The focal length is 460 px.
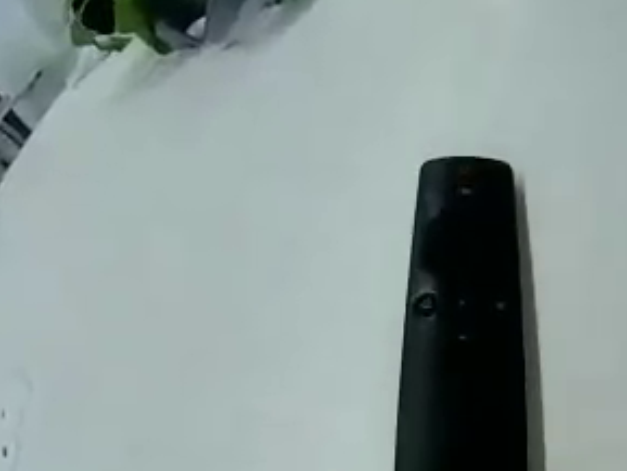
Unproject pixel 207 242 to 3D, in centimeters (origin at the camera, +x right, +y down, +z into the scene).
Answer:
(-6.3, 0.3, 26.3)

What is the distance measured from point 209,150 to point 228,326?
15.2cm

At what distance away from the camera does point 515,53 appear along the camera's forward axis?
0.763 ft

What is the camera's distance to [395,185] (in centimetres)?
21.4

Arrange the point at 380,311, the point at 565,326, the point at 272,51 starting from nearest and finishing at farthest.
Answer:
the point at 565,326 < the point at 380,311 < the point at 272,51

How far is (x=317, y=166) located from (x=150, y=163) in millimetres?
185

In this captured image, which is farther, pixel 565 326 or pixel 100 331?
pixel 100 331

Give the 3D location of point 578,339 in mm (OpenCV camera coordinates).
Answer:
(88, 35, 132)

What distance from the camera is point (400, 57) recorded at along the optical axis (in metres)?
0.279

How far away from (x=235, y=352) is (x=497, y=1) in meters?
0.280

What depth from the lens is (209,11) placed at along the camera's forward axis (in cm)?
38.3

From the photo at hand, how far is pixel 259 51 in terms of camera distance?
0.393 m

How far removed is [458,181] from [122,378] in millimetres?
211

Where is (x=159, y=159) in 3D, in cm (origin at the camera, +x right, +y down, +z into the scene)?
(-13.1, -6.2, 36.3)

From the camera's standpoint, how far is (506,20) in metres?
0.257

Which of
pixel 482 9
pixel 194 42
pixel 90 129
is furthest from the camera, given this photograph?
pixel 90 129

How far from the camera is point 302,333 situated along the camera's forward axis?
193mm

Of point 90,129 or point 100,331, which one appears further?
point 90,129

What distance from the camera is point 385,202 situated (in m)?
0.211

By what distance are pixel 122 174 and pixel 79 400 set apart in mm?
202

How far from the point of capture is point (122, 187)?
14.65 inches

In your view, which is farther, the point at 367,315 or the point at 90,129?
the point at 90,129

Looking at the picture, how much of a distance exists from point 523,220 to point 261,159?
168 millimetres
